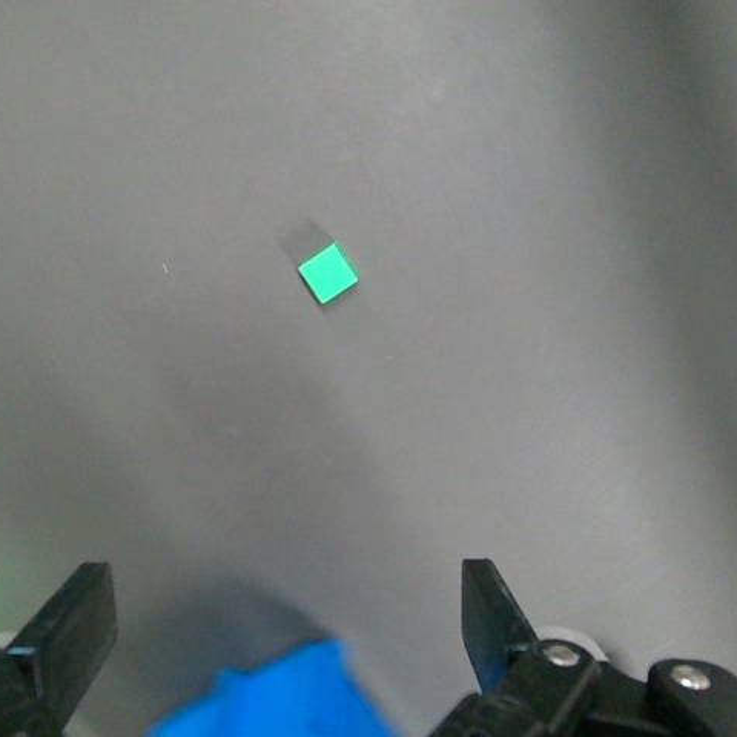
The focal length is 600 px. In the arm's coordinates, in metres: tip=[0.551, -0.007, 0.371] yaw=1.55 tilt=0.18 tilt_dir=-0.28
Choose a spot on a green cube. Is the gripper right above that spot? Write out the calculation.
Green cube: at (327, 272)
Spot straight below the gripper: (334, 334)
Error right in the image ≈ -0.003 m
Error up in the image ≈ 0.057 m
Image right, in the arm's axes = (cos(yaw), sin(yaw)) = (cos(1.55), sin(1.55)) = (0.021, 1.000)
Image up, in the arm's axes = (-sin(yaw), cos(yaw)) = (-1.000, 0.021)
Move = error right × image right + error up × image up = -0.003 × (0.021, 1.000) + 0.057 × (-1.000, 0.021) = (-0.057, -0.002) m
Goal = tip + move = (0.551, -0.007) + (-0.057, -0.002) = (0.494, -0.009) m
Distance to move = √((-0.057)² + (-0.002)²) = 0.057 m
Lined up (within 0.02 m)? 0.057 ≥ 0.02, so no
